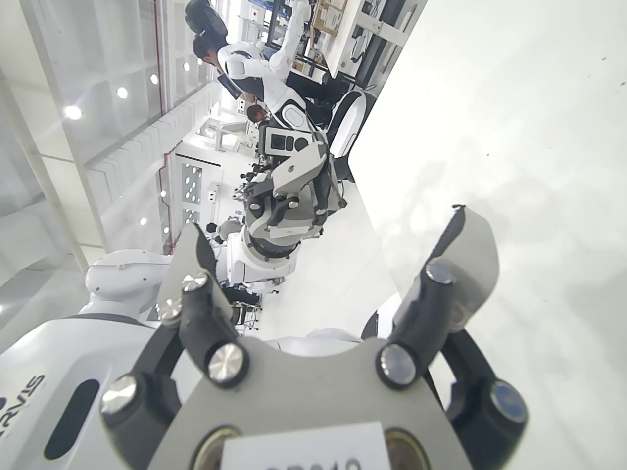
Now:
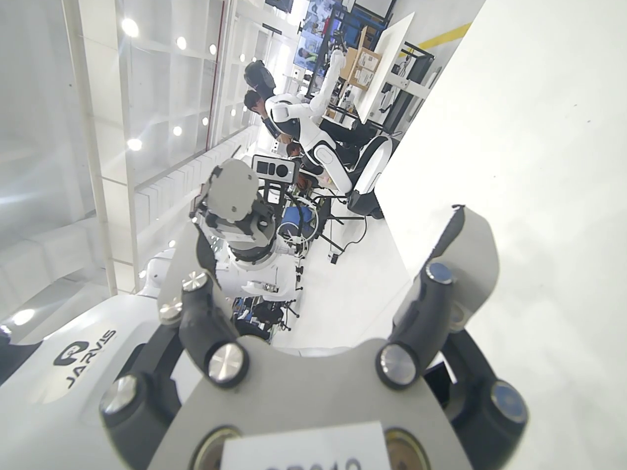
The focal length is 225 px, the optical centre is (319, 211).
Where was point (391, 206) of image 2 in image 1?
[364, 181]
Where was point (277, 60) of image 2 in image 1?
out of view
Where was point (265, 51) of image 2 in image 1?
out of view
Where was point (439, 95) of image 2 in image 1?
[415, 45]
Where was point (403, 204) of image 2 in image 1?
[375, 180]
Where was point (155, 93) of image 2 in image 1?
[82, 44]
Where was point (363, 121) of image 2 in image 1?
[334, 74]
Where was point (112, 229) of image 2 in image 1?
[69, 212]
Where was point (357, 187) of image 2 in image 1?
[331, 150]
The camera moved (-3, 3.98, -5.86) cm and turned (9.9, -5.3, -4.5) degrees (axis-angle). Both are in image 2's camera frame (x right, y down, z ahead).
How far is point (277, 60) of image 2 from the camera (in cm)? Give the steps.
Match in image 1: out of view, so can't triangulate
Depth by eye ≈ 536.9 cm
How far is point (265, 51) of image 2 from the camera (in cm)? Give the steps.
Match in image 1: out of view, so can't triangulate
Depth by eye ≈ 542.0 cm
